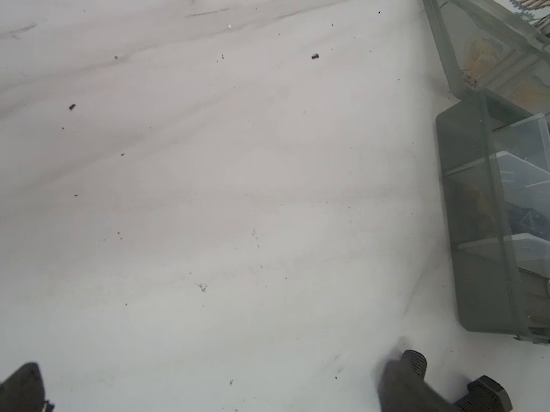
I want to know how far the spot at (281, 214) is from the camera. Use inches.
Its depth is about 9.7 in.
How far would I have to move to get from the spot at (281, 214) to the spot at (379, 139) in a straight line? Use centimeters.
It comes to 13.2 cm.
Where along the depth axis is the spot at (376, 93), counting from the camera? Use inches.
Depth: 13.3 in.
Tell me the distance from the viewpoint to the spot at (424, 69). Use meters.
Maybe 0.392 m.
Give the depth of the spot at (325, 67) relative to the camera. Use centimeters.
Its depth is about 30.9 cm.
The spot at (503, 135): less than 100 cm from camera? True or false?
True.
